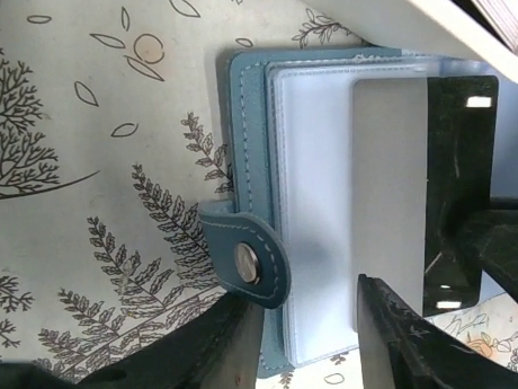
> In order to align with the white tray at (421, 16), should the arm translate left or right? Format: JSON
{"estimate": "right"}
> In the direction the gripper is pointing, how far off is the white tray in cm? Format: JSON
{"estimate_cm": 0.9}
